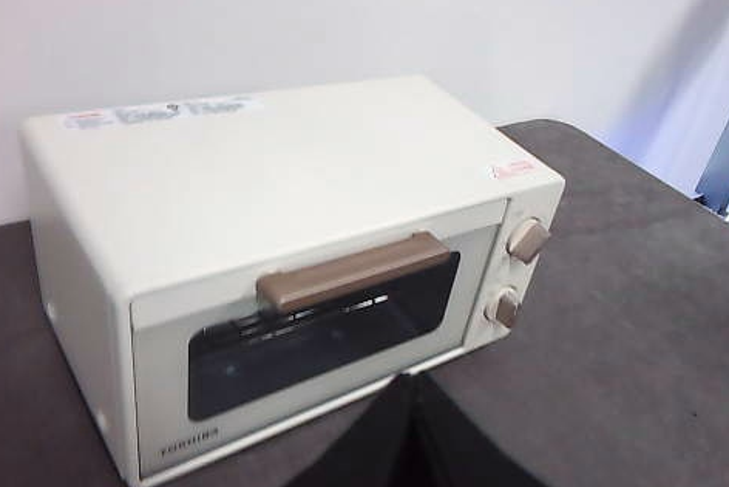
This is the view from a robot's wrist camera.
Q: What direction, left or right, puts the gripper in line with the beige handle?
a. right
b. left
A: b
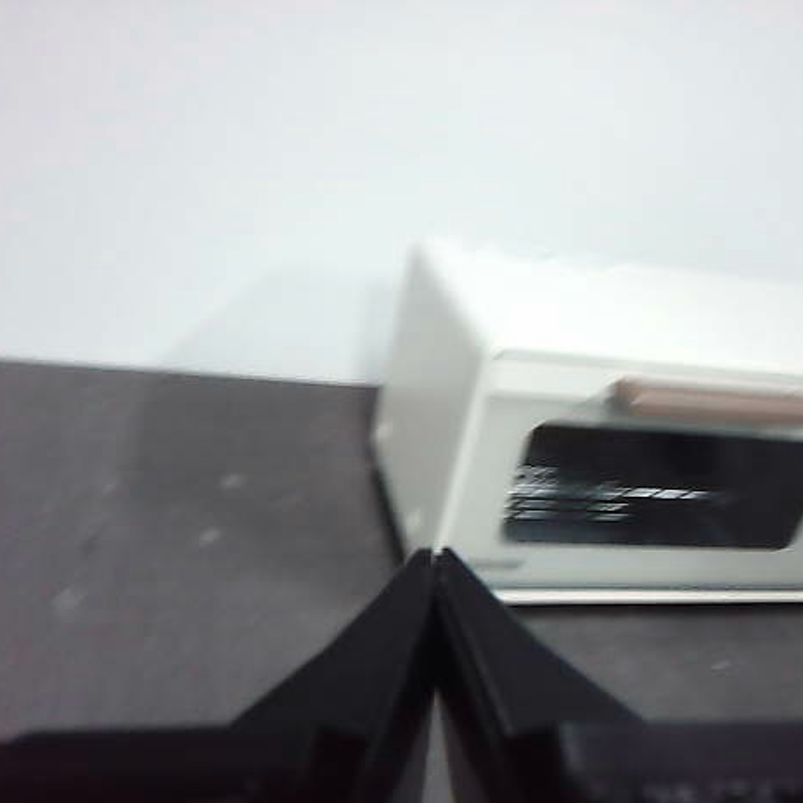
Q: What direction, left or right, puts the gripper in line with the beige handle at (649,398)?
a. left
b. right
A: b
